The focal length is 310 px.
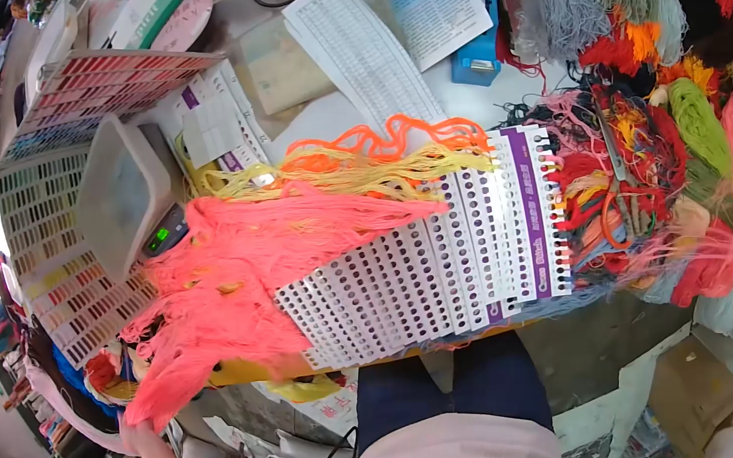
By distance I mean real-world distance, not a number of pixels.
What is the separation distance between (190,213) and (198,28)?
0.31 m

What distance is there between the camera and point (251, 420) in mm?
1518

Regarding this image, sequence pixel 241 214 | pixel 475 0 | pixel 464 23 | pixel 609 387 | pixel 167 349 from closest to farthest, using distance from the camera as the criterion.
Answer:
pixel 475 0 → pixel 464 23 → pixel 241 214 → pixel 167 349 → pixel 609 387

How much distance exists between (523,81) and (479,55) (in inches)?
3.77

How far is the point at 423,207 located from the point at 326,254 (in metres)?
0.16

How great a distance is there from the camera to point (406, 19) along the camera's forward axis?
0.36 metres

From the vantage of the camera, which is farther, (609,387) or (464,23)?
(609,387)

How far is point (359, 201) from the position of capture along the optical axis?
42.2 centimetres

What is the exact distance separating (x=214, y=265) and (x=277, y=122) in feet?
0.94

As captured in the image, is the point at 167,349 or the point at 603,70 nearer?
the point at 603,70

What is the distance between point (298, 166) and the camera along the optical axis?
18.07 inches

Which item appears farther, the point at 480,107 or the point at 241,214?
the point at 241,214

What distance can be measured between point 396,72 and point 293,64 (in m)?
0.14

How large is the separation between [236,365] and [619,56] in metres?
0.93

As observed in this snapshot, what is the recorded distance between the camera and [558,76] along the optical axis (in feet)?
1.17

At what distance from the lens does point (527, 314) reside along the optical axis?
0.44 m

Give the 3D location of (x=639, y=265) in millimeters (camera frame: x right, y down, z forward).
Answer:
(446, 52, 353)

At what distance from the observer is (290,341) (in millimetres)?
521

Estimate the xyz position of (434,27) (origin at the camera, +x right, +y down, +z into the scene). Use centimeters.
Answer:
(8.2, -27.0, 33.5)

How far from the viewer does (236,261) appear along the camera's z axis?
1.650ft

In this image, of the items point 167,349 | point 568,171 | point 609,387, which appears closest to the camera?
point 568,171

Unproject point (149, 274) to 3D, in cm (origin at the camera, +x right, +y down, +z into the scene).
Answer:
(-47.8, 8.9, 54.0)

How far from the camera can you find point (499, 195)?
387 millimetres
